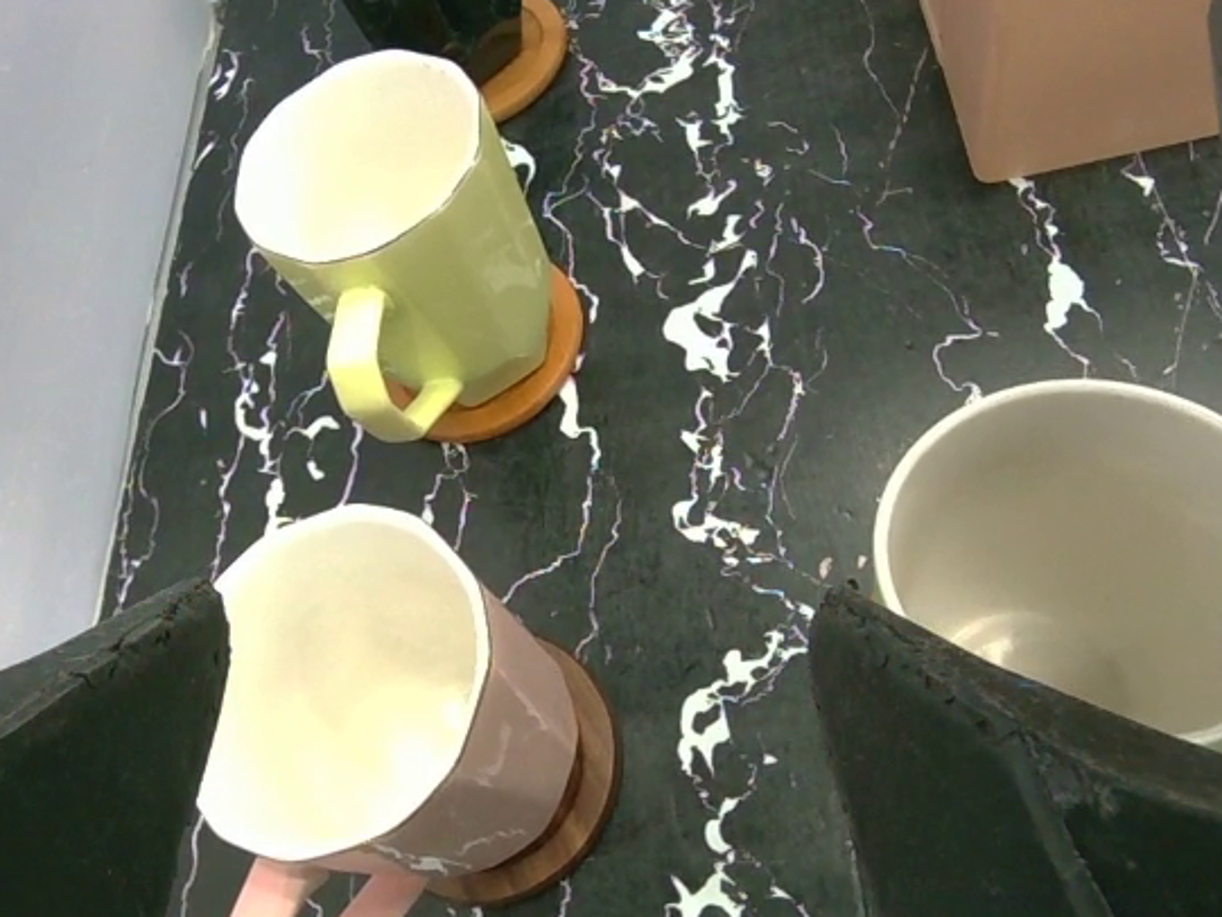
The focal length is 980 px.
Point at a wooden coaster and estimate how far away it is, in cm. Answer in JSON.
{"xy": [545, 861], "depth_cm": 30.1}
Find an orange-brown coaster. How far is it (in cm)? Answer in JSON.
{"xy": [518, 82], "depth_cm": 45.3}
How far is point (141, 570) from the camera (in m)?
0.409
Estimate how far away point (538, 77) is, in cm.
45.1
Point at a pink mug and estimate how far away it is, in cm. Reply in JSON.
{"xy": [391, 753], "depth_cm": 28.2}
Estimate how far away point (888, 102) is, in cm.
39.1
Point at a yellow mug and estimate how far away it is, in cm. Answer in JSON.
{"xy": [385, 217], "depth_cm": 29.1}
